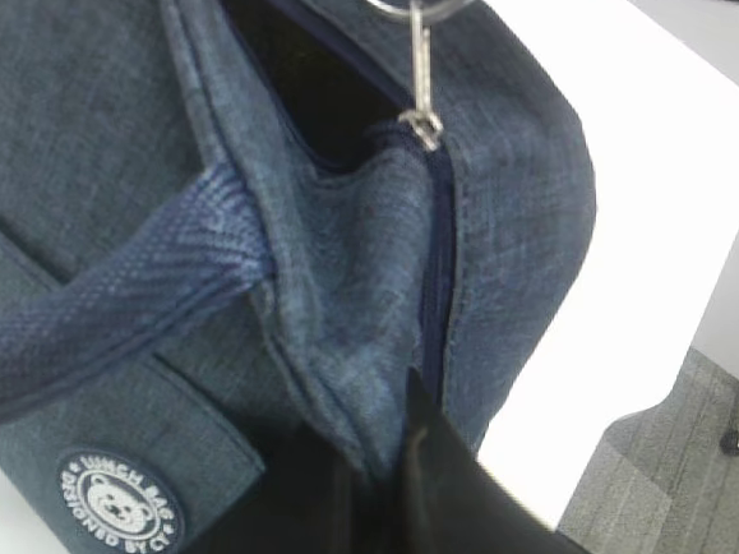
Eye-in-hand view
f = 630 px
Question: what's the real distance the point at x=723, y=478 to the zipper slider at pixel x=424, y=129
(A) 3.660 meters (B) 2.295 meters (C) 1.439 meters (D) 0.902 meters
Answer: C

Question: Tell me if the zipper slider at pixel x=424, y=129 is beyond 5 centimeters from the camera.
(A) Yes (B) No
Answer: A

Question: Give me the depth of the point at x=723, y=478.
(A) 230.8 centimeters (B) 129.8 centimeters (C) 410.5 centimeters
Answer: B

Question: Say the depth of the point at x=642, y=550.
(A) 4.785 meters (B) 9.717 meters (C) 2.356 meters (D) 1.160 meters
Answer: D

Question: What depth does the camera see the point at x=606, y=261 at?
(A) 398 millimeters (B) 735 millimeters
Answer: A

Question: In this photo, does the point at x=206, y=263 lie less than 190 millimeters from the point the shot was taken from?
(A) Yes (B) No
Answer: A

